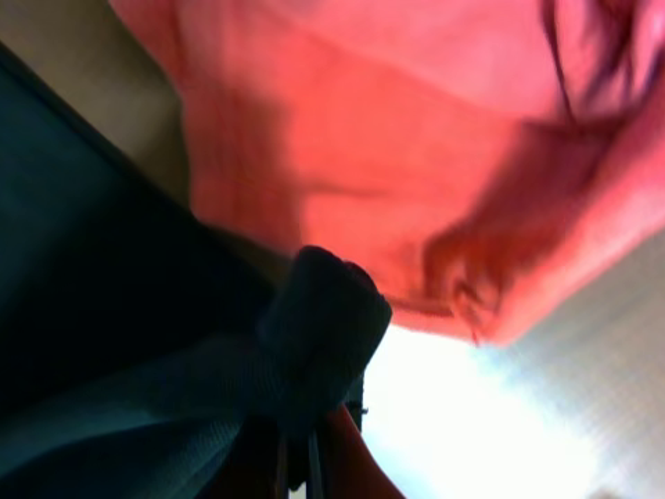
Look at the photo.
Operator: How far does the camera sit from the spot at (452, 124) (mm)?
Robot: 163
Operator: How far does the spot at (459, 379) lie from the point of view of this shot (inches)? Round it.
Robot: 8
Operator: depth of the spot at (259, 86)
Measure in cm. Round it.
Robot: 15
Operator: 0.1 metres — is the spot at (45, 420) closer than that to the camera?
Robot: no
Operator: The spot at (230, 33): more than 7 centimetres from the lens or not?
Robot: yes
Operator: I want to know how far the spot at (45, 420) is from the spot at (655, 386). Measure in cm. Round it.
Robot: 28
